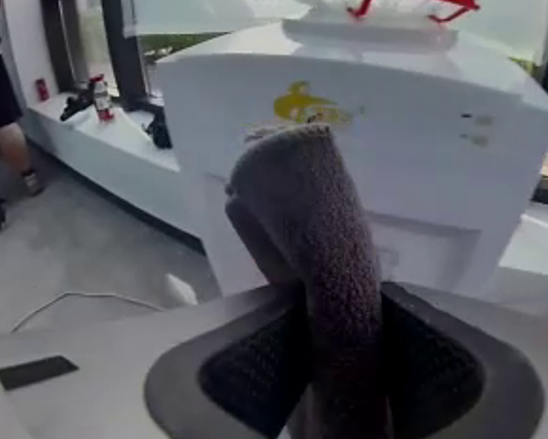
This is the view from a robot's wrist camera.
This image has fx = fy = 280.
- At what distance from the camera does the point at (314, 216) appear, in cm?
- 9.6cm
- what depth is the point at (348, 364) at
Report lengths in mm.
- 103mm
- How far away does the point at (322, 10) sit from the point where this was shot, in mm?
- 202mm
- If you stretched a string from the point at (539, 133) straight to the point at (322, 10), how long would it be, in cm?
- 20.0cm
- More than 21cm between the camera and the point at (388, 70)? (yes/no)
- No
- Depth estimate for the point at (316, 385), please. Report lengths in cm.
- 11.1cm
